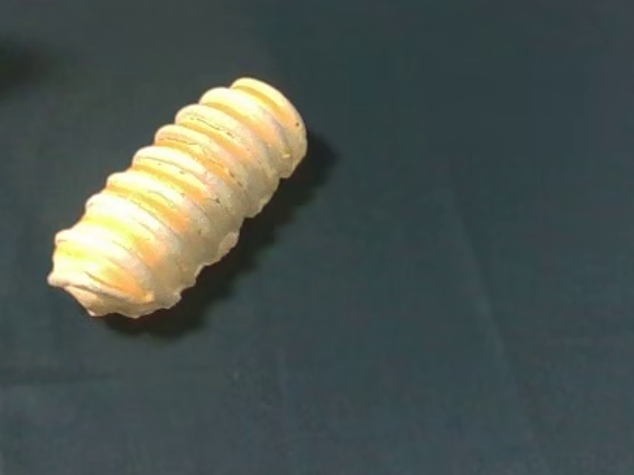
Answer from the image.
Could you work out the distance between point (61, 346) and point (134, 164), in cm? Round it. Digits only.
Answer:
9
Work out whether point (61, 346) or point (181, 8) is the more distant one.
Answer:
point (181, 8)
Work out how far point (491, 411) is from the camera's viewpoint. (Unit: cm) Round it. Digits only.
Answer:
41
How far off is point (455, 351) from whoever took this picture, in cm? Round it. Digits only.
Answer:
43
